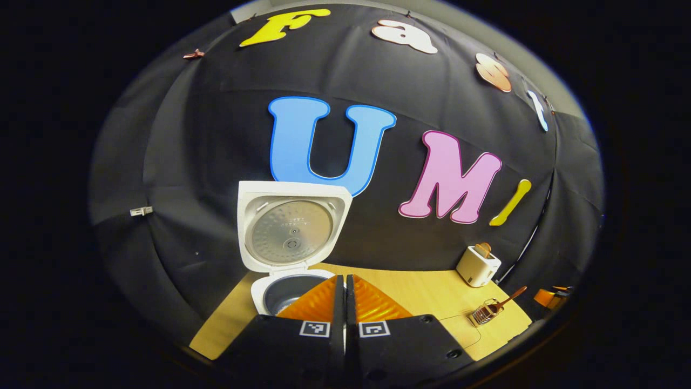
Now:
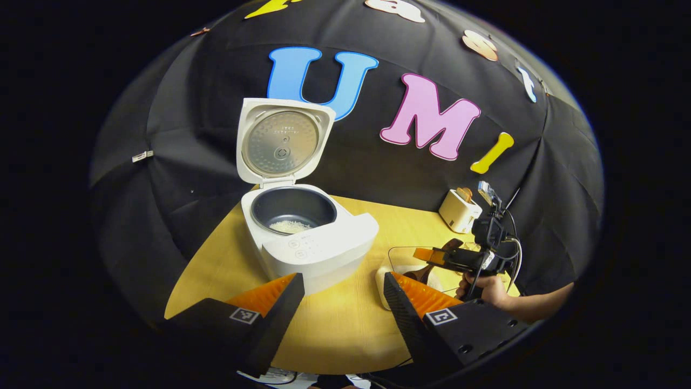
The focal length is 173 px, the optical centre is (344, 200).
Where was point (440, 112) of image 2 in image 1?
[462, 174]
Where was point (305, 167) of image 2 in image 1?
[318, 254]
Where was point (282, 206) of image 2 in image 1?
[293, 292]
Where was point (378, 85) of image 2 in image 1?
[396, 147]
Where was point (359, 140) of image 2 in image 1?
[377, 217]
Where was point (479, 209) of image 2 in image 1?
[498, 262]
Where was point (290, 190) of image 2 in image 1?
[301, 279]
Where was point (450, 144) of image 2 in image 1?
[471, 207]
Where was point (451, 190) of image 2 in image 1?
[469, 247]
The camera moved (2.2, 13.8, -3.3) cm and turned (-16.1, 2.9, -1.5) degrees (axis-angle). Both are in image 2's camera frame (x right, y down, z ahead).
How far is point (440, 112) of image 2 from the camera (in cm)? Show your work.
Match in image 1: (462, 174)
Lens distortion: too large to triangulate
Depth ~ 45.7 cm
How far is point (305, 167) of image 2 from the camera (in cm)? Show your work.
Match in image 1: (318, 254)
Lens distortion: too large to triangulate
Depth ~ 49.0 cm
